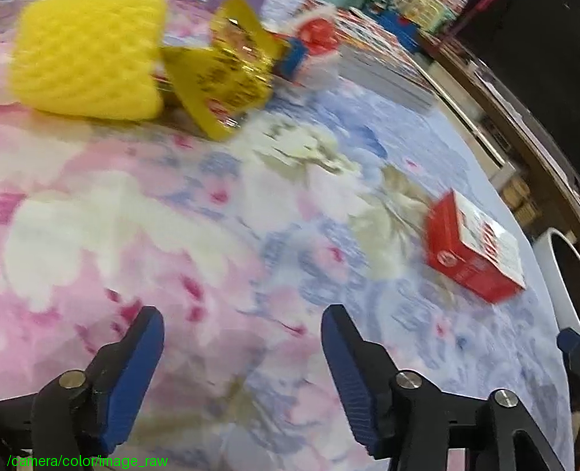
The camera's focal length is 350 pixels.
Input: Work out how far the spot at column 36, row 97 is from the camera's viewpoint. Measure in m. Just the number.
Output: 0.116
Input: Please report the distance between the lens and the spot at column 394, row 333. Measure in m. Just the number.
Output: 0.169
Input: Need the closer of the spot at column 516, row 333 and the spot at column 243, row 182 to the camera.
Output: spot at column 243, row 182
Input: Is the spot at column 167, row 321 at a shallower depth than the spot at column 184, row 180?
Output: yes
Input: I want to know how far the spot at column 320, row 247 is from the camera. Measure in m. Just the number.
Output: 0.177
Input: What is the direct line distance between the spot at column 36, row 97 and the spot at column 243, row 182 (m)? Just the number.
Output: 0.110
